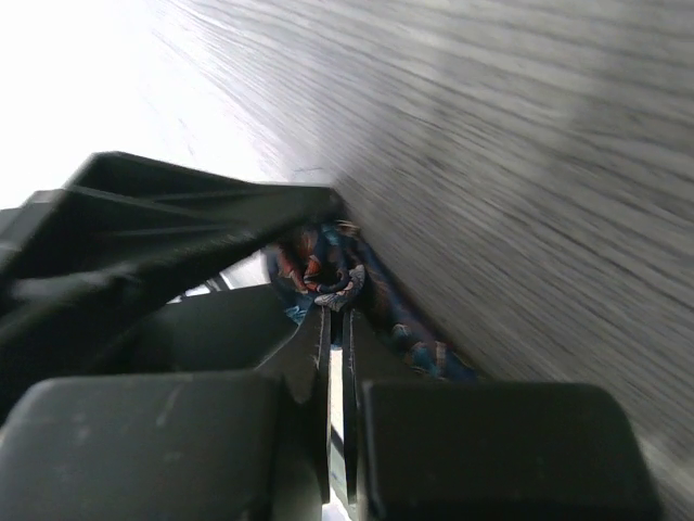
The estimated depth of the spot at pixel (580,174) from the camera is 2.8 in.
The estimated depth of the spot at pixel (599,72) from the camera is 2.5 in.
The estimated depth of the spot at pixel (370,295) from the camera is 5.6 in.
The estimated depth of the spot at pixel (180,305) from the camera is 6.6 in.
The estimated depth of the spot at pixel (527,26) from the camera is 2.7 in.
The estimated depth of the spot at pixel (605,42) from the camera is 2.4 in.
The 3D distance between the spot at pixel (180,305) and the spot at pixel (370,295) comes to 3.1 in.
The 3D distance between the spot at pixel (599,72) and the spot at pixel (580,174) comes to 0.6 in.
